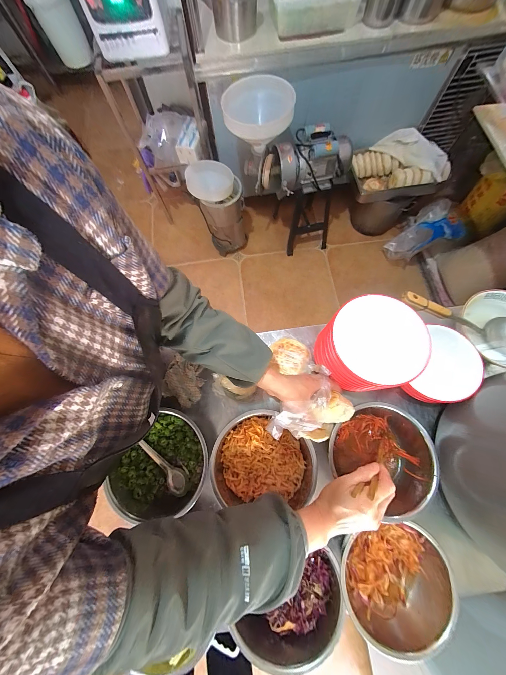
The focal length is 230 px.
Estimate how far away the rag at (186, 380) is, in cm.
55.0
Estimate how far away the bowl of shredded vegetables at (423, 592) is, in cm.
40.8
